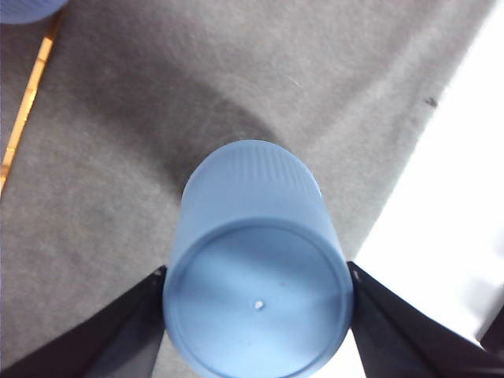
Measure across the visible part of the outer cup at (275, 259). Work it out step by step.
Real size ≈ 5.0 cm
Edges: (171, 259), (343, 259)
Apparent size = 343 − 171 = 172 px
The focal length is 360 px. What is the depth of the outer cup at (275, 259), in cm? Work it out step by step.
Depth = focal length × real size ÷ apparent size = 360 × 5.0 ÷ 172 = 10.5 cm
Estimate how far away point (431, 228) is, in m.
0.274
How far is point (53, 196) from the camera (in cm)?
25.7
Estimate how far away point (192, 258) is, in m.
0.101
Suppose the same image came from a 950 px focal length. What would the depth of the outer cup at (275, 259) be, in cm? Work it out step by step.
Depth = focal length × real size ÷ apparent size = 950 × 5.0 ÷ 172 = 27.6 cm
